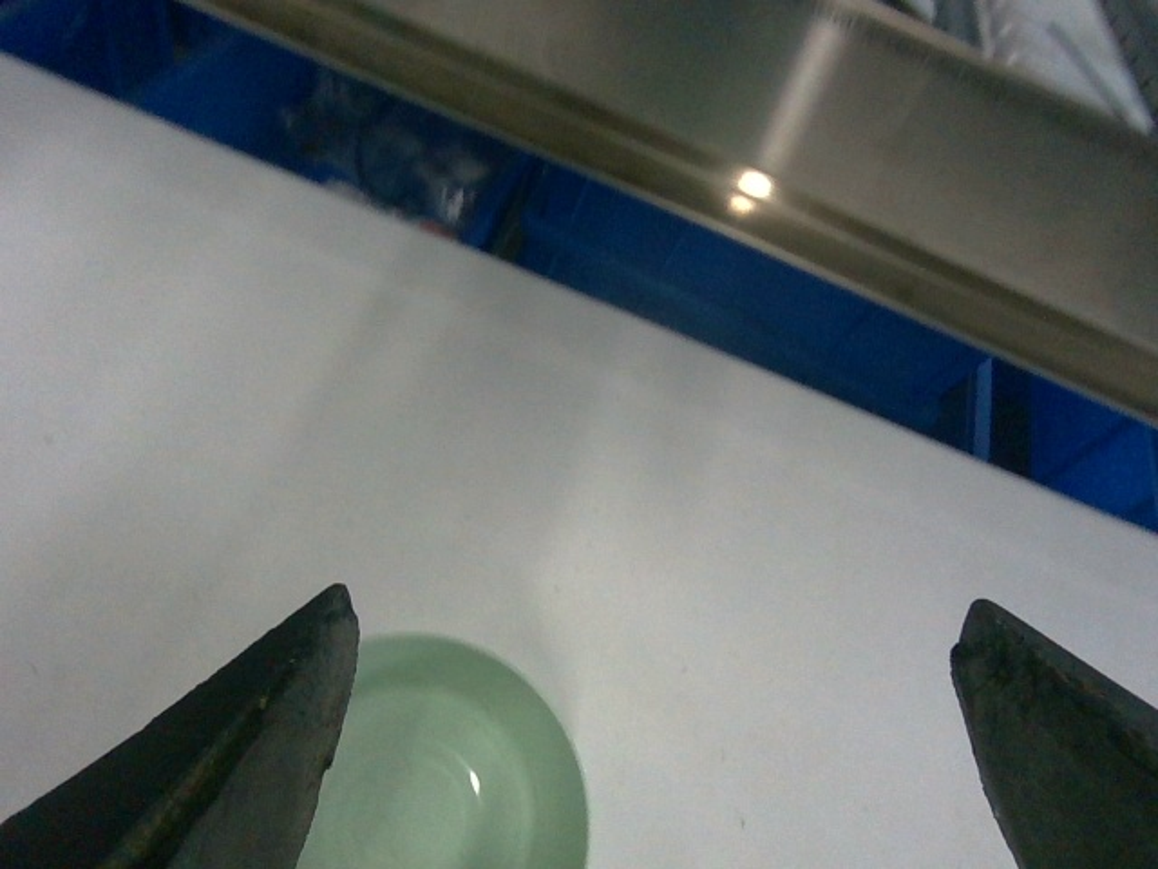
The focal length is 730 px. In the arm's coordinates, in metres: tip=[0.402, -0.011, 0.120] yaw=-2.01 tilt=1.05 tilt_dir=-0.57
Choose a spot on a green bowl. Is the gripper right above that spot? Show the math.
Green bowl: at (451, 775)
Going straight down, the gripper lands at: (490, 760)
Error right in the image ≈ -0.014 m
Error up in the image ≈ -0.006 m
Image right, in the arm's axes = (cos(yaw), sin(yaw)) = (cos(-2.01), sin(-2.01)) = (-0.425, -0.905)
Image up, in the arm's axes = (-sin(yaw), cos(yaw)) = (0.905, -0.425)
Move = error right × image right + error up × image up = -0.014 × (-0.425, -0.905) + (-0.006) × (0.905, -0.425) = (0.001, 0.015) m
Goal = tip + move = (0.402, -0.011) + (0.001, 0.015) = (0.403, 0.004) m
Distance to move = √(0.001² + 0.015²) = 0.015 m
Lined up (within 0.02 m)? 0.015 < 0.02, so yes
